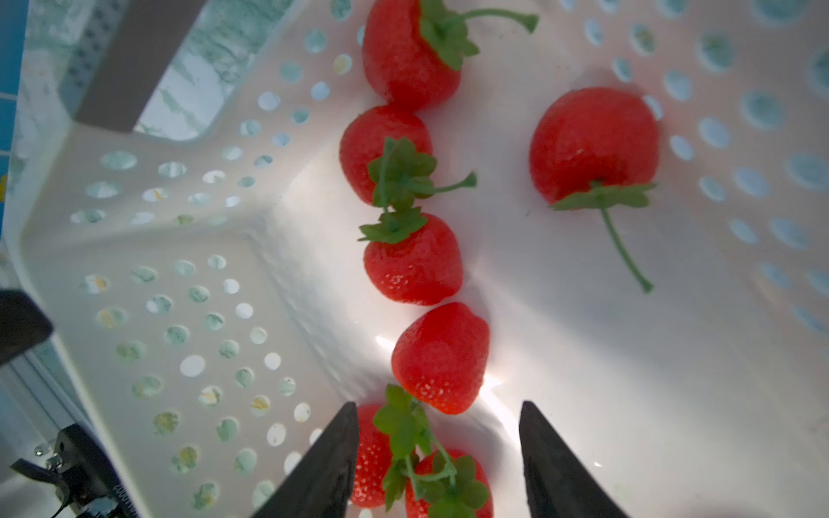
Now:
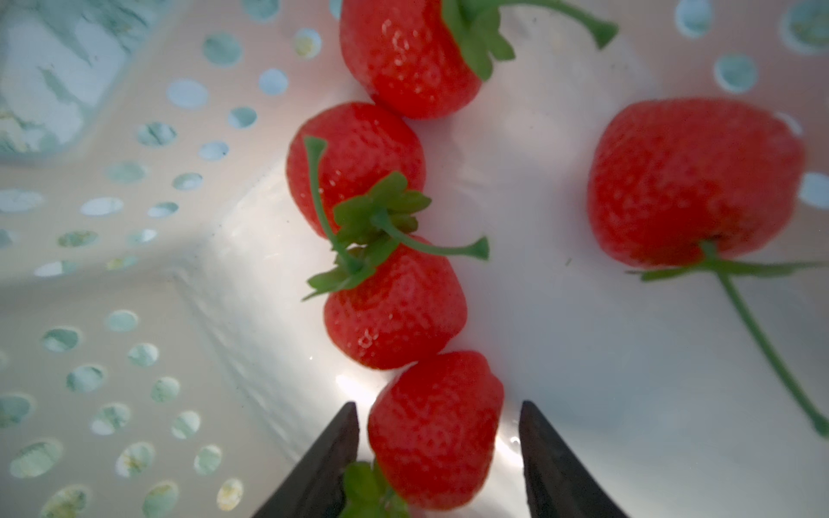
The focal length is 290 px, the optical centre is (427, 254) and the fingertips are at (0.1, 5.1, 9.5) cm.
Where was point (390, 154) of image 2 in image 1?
[404, 133]
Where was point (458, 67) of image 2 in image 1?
[439, 66]
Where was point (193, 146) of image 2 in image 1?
[268, 136]
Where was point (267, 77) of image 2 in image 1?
[317, 87]
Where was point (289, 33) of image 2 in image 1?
[332, 58]
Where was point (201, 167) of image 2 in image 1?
[272, 152]
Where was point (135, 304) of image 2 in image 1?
[223, 253]
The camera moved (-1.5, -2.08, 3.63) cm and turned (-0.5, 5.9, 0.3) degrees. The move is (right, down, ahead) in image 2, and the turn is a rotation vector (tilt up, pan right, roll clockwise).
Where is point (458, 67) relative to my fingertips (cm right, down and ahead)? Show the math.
Match in image 1: (439, 66)
Lens distortion: small
Without the rotation = (439, 66) rotated by (0.5, -5.9, -0.3) degrees = (408, 62)
Parallax in x = 408 − 458 = -50 px
Pixels from centre = 408 − 427 = -19 px
Depth = (focal length × move right − pixels from centre × move ahead) / parallax = (290 × (-1.5) − (-19) × 3.63) / (-50) = (-435 − (-68.97)) / (-50) = -366.03 / (-50) = 7.3 cm
Right of the camera ≈ 0.8 cm
Down from the camera ≈ -4.4 cm
From the fingertips = (right, down, depth) − fingertips = (0.8, -4.4, 7.3) − (0.1, 5.1, 9.5) = (0.7, -9.5, -2.2) cm
Between the fingers? no
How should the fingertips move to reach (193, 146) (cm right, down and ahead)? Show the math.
Match in image 1: (268, 136)
Lens distortion: small
Without the rotation = (268, 136) rotated by (0.5, -5.9, -0.3) degrees = (225, 126)
Parallax in x = 225 − 193 = 32 px
Pixels from centre = 225 − 427 = -202 px
Depth = (focal length × move right − pixels from centre × move ahead) / parallax = (290 × (-1.5) − (-202) × 3.63) / 32 = (-435 − (-733.26)) / 32 = 298.26 / 32 = 9.3 cm
Right of the camera ≈ -7.6 cm
Down from the camera ≈ -3.3 cm
From the fingertips = (right, down, depth) − fingertips = (-7.6, -3.3, 9.3) − (0.1, 5.1, 9.5) = (-7.7, -8.4, -0.2) cm
Between the fingers? no
